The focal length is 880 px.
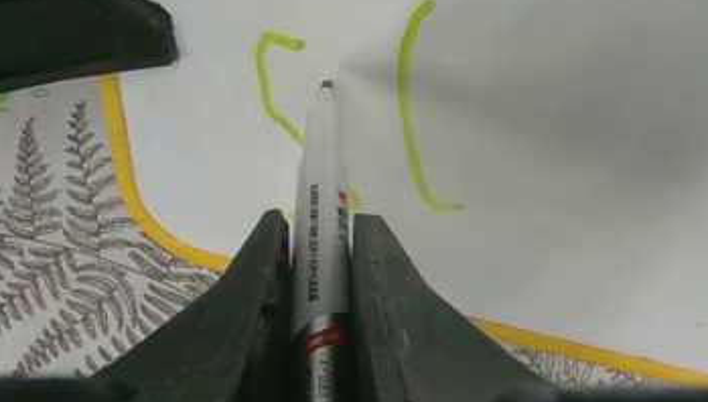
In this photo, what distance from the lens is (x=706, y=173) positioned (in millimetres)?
195

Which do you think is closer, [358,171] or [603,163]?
[603,163]

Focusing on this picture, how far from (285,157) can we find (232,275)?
11.6 cm

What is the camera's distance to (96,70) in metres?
0.215

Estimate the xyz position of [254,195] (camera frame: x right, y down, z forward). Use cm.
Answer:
(-2.8, -0.2, 24.2)

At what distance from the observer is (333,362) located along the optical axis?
11.0cm

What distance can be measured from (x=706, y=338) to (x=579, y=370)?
0.045 m

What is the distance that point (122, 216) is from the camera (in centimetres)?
29.6

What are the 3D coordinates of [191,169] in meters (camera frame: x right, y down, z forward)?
(-0.045, -0.009, 0.244)

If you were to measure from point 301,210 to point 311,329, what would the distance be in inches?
1.24

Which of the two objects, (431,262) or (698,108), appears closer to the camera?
(698,108)

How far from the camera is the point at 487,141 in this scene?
0.681 ft

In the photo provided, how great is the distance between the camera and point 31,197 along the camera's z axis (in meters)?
0.302

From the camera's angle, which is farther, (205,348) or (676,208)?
(676,208)

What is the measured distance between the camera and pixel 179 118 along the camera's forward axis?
232 millimetres

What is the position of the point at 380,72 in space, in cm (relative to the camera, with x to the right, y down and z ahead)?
(0.6, -3.0, 20.4)

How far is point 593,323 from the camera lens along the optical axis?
0.234 metres

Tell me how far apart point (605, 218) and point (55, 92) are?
198 mm

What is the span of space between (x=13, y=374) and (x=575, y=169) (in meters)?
0.195

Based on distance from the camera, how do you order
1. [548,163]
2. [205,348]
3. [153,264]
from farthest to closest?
[153,264], [548,163], [205,348]

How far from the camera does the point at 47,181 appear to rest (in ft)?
0.992

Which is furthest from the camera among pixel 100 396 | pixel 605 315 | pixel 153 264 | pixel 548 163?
pixel 153 264

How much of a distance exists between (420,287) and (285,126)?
11.9 cm
